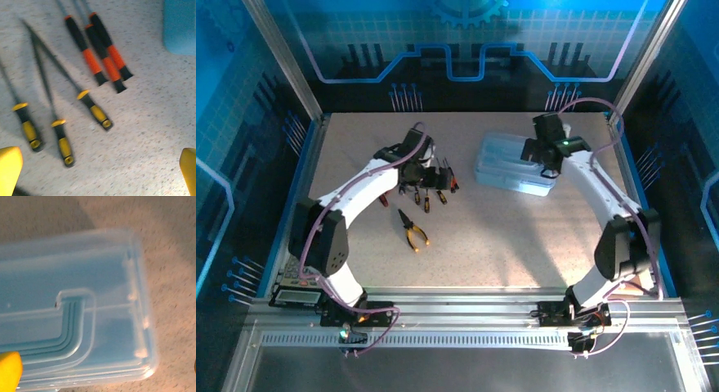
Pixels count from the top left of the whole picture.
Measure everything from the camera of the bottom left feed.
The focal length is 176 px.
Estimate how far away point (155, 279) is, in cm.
28.4
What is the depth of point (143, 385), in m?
0.253
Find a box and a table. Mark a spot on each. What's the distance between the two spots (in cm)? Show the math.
Box: at (28, 275), depth ≈ 29.4 cm
Table: at (194, 239), depth ≈ 29.4 cm
Difference in the image plane ≈ 28.6 cm
Depth difference = 29.4 - 29.4 = 0.0 cm
Straight-line distance = √(difference in the image plane² + depth difference²) = √(28.6² + 0.0²) = 28.6 cm
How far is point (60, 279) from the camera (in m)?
0.290
